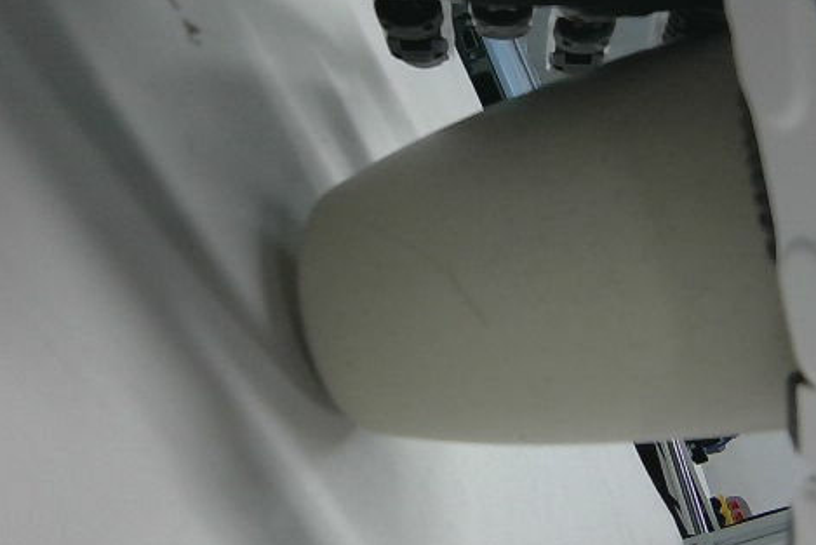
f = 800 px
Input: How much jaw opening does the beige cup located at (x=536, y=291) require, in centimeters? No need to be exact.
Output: 5 centimeters.
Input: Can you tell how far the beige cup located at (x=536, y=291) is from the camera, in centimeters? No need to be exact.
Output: 11 centimeters.
